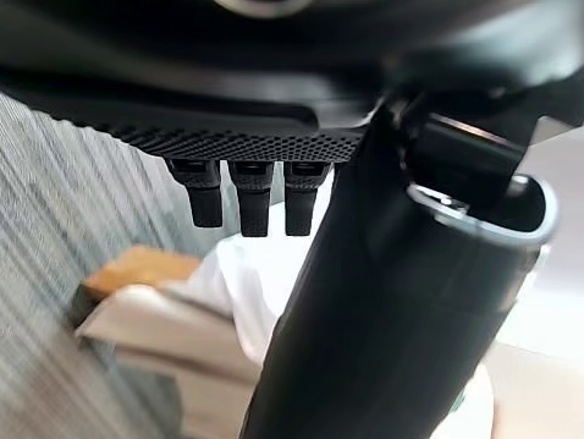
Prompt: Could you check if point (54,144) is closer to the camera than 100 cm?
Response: Yes.

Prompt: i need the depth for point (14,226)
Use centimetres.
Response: About 66.3 cm.

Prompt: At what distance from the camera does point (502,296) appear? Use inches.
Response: About 2.4 in.

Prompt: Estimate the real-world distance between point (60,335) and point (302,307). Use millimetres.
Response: About 882 mm.

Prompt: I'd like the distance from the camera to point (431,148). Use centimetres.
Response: About 6.4 cm.

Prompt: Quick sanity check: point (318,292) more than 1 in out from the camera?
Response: Yes.

